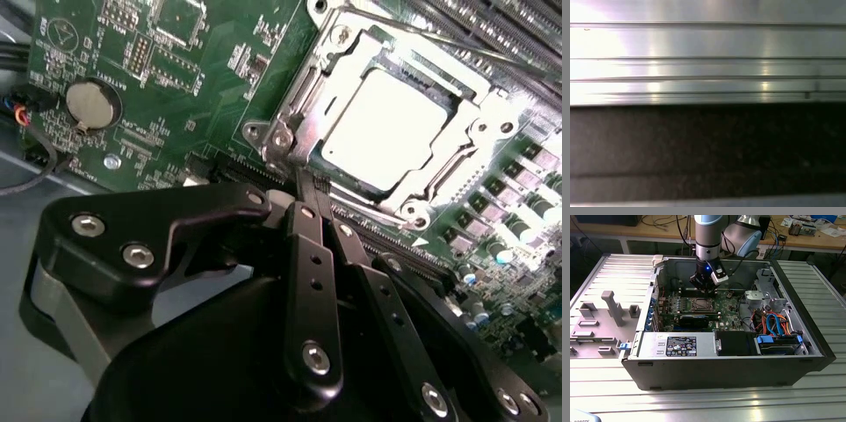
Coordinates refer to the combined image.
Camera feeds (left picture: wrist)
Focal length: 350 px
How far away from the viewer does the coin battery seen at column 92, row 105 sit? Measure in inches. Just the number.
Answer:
5.8
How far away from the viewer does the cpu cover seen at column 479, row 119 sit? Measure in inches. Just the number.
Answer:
5.6
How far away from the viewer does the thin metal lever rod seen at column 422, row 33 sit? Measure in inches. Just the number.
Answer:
5.1
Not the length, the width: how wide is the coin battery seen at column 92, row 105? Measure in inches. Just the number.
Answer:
0.9
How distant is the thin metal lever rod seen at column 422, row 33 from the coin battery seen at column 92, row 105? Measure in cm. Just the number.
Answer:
13.6
